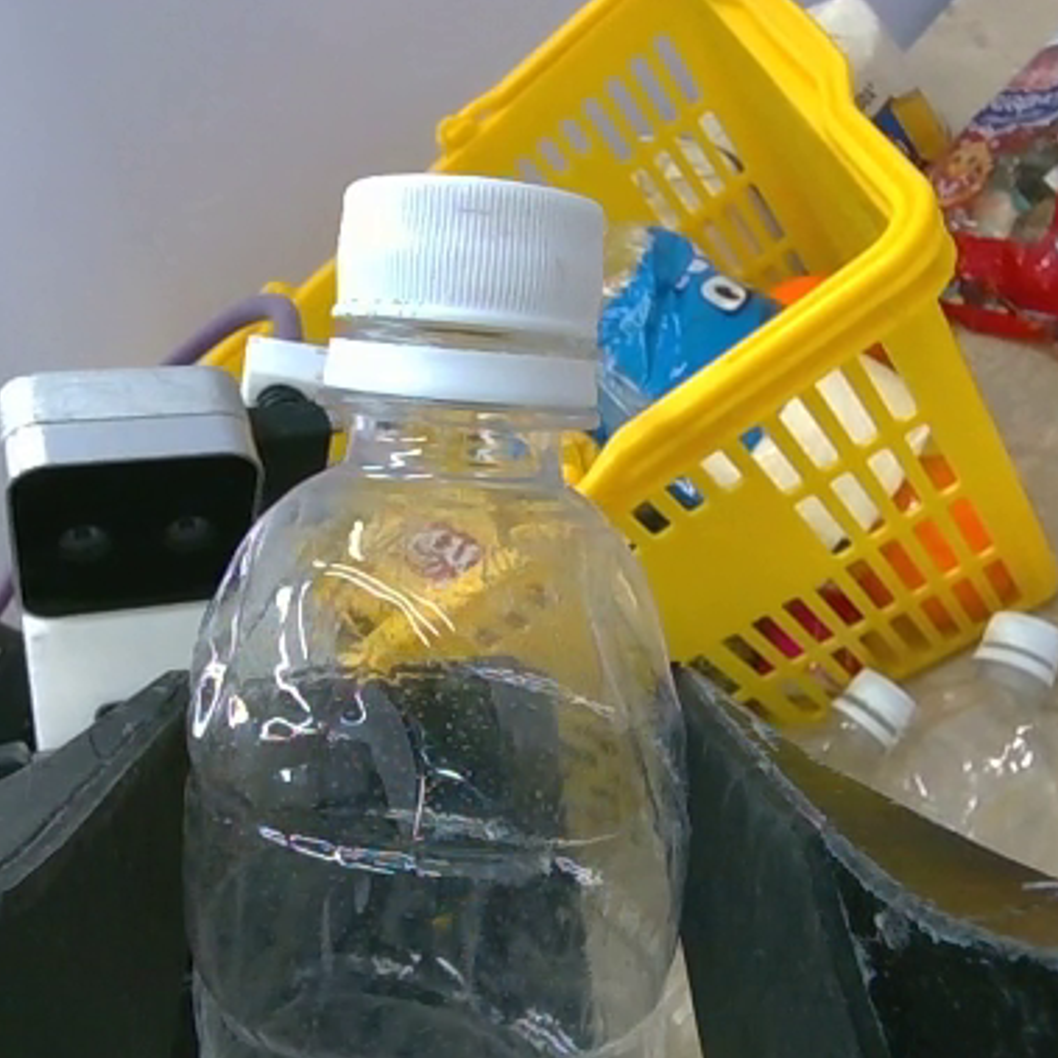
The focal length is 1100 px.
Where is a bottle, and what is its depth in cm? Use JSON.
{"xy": [434, 838], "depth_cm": 10.8}
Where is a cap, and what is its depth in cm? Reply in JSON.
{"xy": [1028, 643], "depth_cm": 43.5}
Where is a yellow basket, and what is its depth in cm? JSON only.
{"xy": [688, 99], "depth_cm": 58.0}
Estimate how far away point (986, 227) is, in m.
0.57
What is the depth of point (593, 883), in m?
0.11
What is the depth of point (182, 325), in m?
0.72
